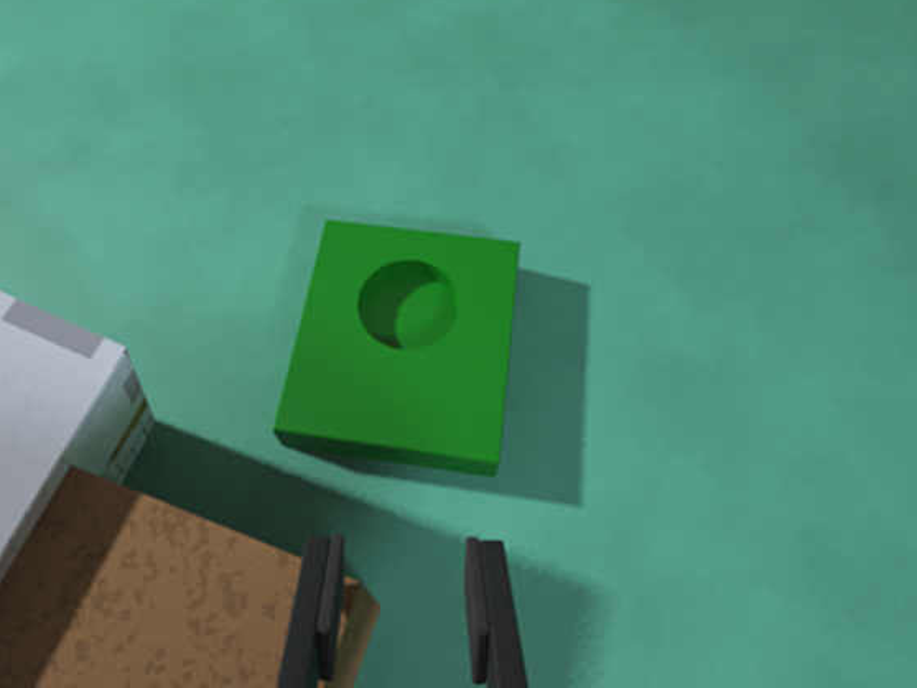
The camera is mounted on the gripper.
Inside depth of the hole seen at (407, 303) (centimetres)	0.8
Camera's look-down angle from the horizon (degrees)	66
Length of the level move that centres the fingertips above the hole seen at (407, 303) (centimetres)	7.8
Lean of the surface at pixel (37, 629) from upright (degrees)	90
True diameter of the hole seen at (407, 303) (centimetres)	3.0
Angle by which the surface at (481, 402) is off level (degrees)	0
